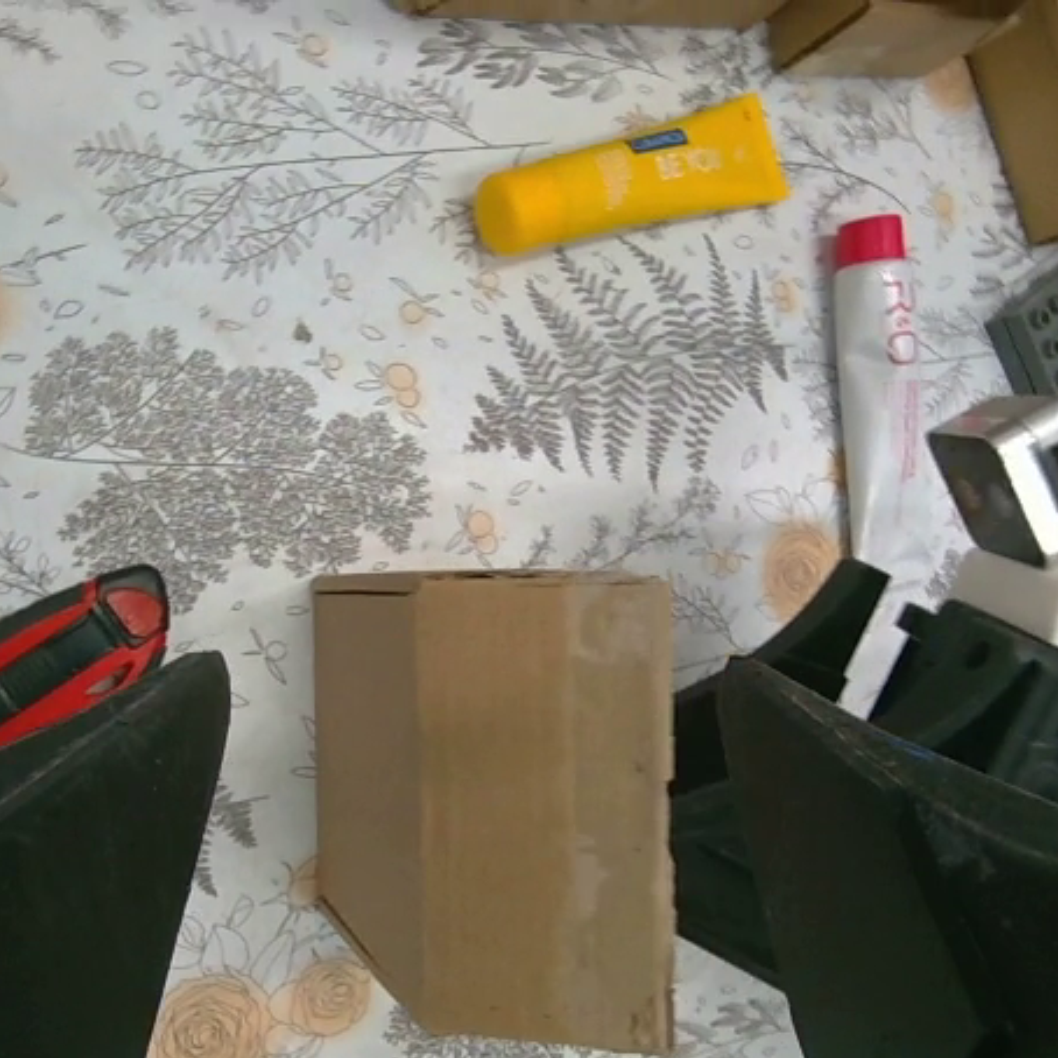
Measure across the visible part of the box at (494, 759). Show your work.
Real span ≈ 10.6 cm
Opposite edges: (494, 574), (494, 1035)
Apparent span = 1035 - 574 = 461 px
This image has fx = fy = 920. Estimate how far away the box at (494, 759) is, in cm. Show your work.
Distance from the camera = focal length · real span / apparent span = 920 · 10.6 / 461 = 21.2 cm
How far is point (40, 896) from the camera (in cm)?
8.7
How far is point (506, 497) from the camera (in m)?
0.34
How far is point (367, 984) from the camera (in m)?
0.31
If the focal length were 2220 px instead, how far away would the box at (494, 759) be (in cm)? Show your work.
Distance from the camera = focal length · real span / apparent span = 2220 · 10.6 / 461 = 51.0 cm
